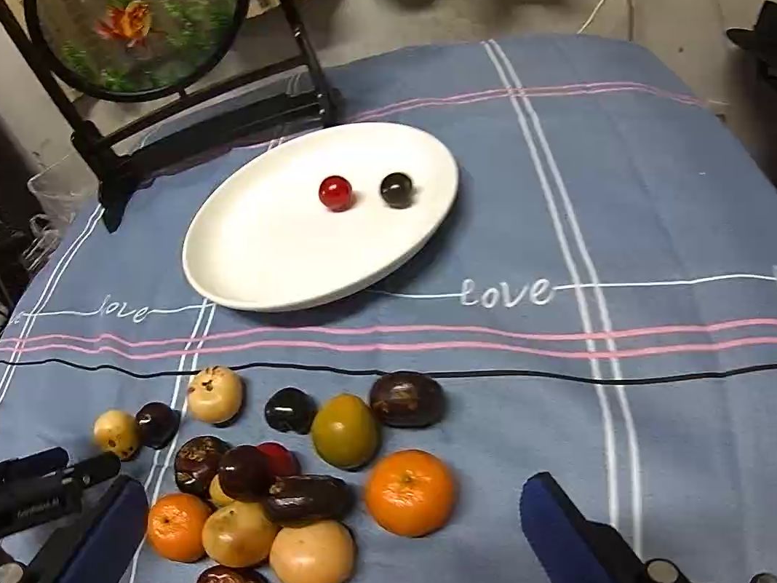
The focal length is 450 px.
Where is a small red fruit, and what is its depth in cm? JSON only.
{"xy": [334, 193], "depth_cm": 38.1}
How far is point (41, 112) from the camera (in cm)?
114.6
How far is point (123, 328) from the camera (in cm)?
41.6
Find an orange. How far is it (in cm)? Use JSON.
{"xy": [409, 491], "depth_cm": 21.1}
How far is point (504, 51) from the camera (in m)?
0.472
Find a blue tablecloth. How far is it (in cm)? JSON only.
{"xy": [668, 458], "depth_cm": 18.7}
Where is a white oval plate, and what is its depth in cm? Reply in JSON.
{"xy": [268, 255], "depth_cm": 39.5}
